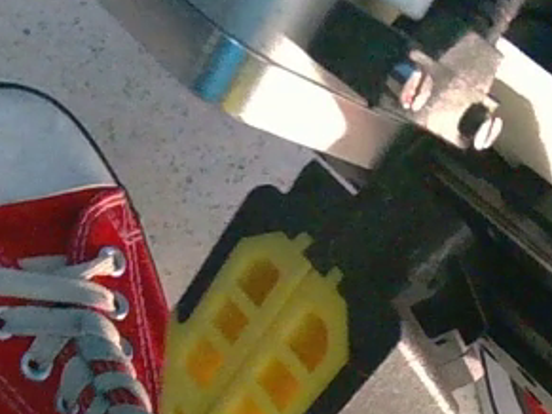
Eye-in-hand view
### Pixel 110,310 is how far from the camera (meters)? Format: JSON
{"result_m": 0.232}

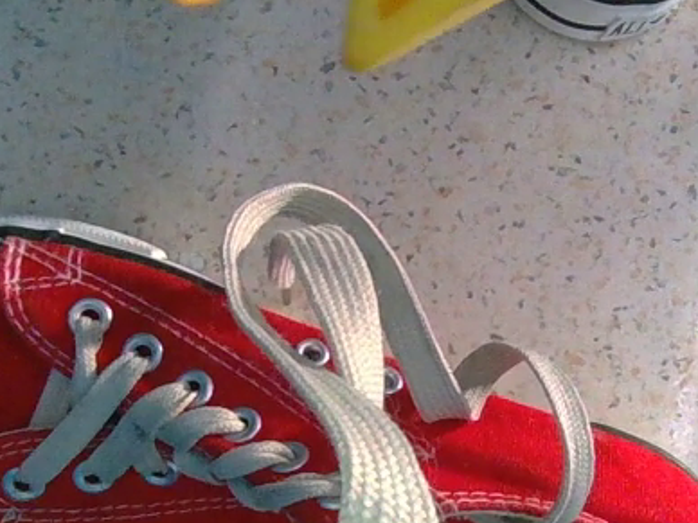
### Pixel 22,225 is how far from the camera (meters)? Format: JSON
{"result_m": 0.180}

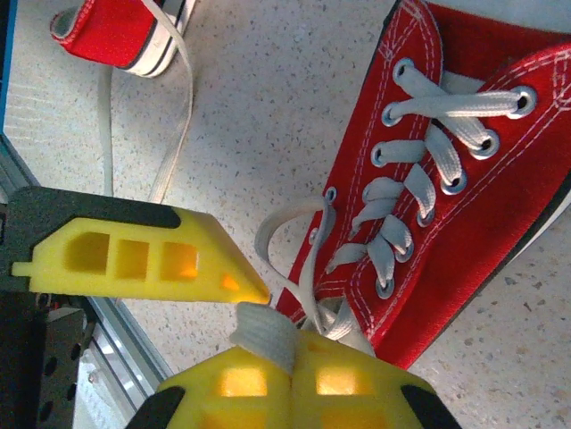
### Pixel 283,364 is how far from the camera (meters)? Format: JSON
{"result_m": 0.070}

